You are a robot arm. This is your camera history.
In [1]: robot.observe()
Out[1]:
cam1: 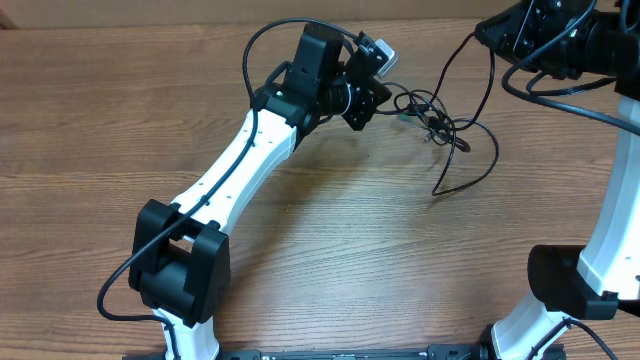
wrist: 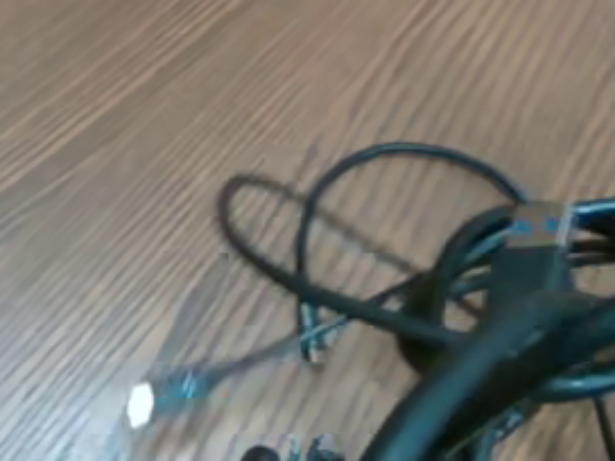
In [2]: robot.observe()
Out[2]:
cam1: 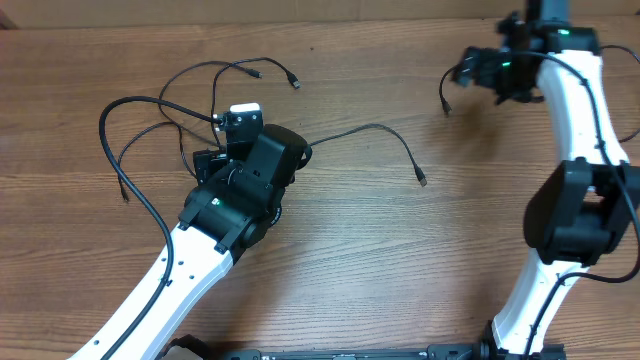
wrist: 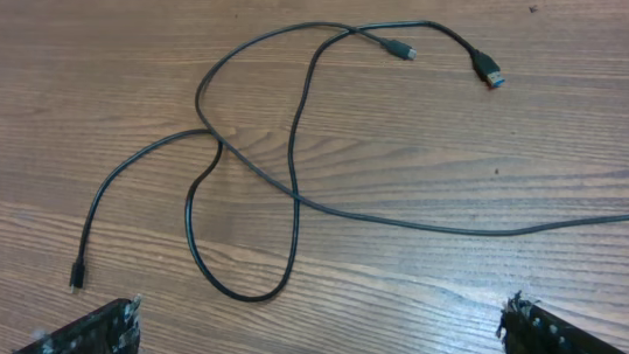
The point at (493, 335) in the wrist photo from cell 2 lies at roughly 276mm from the camera.
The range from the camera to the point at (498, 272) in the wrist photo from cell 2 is 294mm.
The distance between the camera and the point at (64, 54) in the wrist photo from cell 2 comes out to 504mm.
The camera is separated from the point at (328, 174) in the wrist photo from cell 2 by 359mm.
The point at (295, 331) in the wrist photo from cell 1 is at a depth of 331mm.
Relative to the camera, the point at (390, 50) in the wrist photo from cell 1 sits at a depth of 435mm.
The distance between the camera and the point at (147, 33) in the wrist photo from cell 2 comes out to 494mm.
